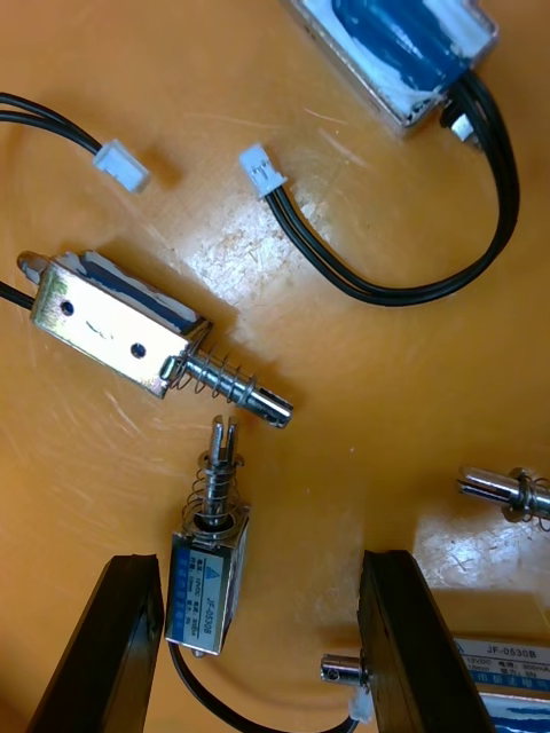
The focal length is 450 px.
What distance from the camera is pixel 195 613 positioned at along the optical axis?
9.6 centimetres

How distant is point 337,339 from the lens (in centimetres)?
8.7

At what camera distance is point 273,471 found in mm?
100

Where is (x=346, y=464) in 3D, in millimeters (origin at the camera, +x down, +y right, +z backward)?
(23, 17, -95)

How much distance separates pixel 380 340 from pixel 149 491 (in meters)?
0.066

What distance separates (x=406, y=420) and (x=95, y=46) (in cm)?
9.2

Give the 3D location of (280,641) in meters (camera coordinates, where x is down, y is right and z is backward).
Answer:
(0.074, 0.004, -0.115)

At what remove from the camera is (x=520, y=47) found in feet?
0.220

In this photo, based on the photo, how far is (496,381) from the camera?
0.083 metres

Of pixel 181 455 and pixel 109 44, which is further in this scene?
pixel 181 455

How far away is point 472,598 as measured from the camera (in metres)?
0.097

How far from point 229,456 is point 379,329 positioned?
0.041 m

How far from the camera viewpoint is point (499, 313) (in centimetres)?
7.9

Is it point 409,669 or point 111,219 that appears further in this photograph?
point 111,219

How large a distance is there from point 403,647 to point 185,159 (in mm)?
93

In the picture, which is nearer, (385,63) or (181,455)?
(385,63)

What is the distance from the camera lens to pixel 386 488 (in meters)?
0.094

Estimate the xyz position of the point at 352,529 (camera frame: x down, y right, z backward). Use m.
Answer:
(0.039, 0.020, -0.099)

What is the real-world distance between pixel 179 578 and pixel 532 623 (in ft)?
0.251

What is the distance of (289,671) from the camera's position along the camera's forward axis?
0.117 metres

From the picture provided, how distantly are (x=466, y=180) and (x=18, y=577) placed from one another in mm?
153
